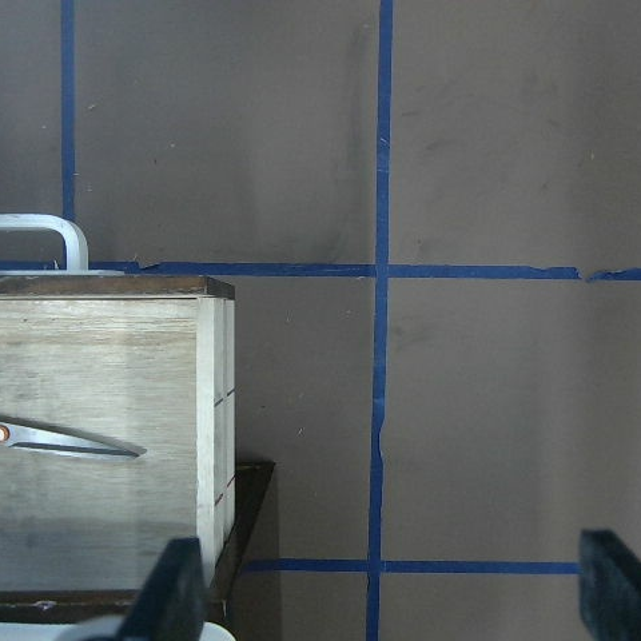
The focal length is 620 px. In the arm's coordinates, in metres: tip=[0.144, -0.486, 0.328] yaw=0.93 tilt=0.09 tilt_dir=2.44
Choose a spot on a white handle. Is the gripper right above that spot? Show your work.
White handle: pixel (63, 223)
Where the gripper would land: (358, 389)
Gap right in the image ≈ -0.218 m
Gap up in the image ≈ 0.134 m
Image right, in the arm's axes = (cos(yaw), sin(yaw)) = (cos(0.93), sin(0.93)) = (0.598, 0.802)
Image up, in the arm's axes = (-sin(yaw), cos(yaw)) = (-0.802, 0.598)
Move = gap right × image right + gap up × image up = -0.218 × (0.598, 0.802) + 0.134 × (-0.802, 0.598) = (-0.238, -0.095) m
Target = tip + move = (0.144, -0.486) + (-0.238, -0.095) = (-0.094, -0.581) m
Distance to move = √((-0.238)² + (-0.095)²) = 0.256 m
Lined up (within 0.02 m)? 0.256 ≥ 0.02, so no
